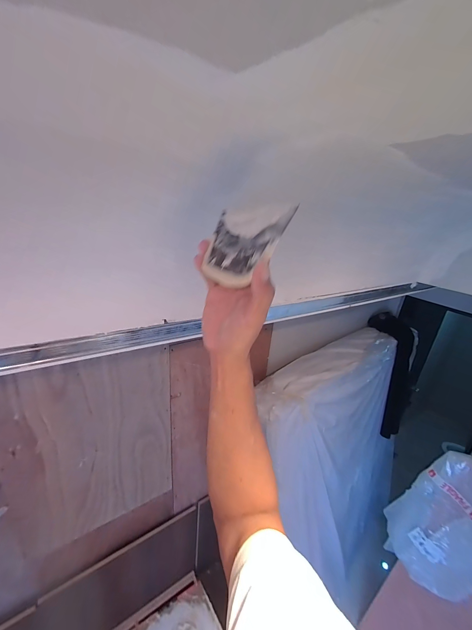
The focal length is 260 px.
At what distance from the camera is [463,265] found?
1.076 metres

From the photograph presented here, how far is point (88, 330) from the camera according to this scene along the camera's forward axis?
518mm

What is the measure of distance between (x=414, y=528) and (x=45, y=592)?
5.823 feet

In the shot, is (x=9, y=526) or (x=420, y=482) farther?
(x=420, y=482)

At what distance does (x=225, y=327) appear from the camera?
29.8cm

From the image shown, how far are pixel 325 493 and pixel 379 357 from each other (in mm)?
799

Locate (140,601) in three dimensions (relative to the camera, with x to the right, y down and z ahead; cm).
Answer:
(-55.2, 166.1, 149.8)

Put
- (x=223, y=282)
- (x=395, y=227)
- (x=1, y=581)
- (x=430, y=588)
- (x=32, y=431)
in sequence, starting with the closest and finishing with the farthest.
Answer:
(x=223, y=282) → (x=395, y=227) → (x=32, y=431) → (x=1, y=581) → (x=430, y=588)

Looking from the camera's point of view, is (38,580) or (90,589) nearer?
(38,580)

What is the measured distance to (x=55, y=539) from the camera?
1060 millimetres

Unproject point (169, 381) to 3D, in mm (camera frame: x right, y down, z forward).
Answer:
(-282, 282, 1101)

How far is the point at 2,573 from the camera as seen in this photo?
98.1 cm

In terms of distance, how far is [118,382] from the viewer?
0.969 meters

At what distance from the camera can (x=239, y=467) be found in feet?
1.084

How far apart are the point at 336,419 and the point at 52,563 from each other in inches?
55.44

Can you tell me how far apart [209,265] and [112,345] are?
0.339 metres

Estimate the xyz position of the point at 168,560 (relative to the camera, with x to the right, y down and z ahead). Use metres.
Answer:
(-0.422, 1.541, 1.621)

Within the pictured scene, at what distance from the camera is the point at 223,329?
301mm

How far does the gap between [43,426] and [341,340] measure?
1611 millimetres

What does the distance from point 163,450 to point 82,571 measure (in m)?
0.653

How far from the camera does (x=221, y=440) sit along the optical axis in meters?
0.333

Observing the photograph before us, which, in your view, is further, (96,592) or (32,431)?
(96,592)

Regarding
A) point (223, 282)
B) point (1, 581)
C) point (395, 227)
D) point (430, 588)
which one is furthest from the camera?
point (430, 588)
